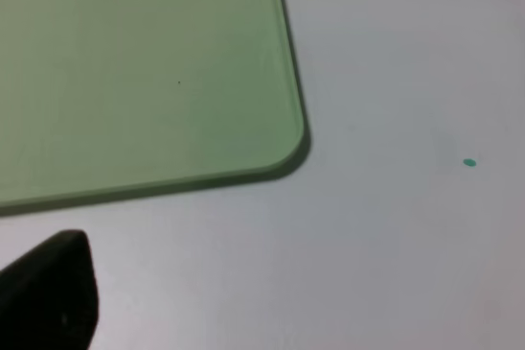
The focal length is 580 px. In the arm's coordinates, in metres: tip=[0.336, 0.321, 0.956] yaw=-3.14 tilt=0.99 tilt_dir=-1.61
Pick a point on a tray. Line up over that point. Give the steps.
Tray: at (134, 35)
Where the gripper would land: below the picture
Gap right in the picture ≈ -0.124 m
Gap up in the picture ≈ 0.261 m
Picture right, in the arm's axes = (cos(yaw), sin(yaw)) = (cos(-3.14), sin(-3.14)) = (-1.000, -0.002)
Picture up, in the arm's axes = (-sin(yaw), cos(yaw)) = (0.002, -1.000)
Move = gap right × picture right + gap up × picture up = -0.124 × (-1.000, -0.002) + 0.261 × (0.002, -1.000) = (0.125, -0.261) m
Goal = tip + move = (0.336, 0.321) + (0.125, -0.261) = (0.461, 0.060) m
Length of the move = √(0.125² + (-0.261)²) = 0.289 m
Lined up already (within 0.02 m)? 0.289 ≥ 0.02, so no
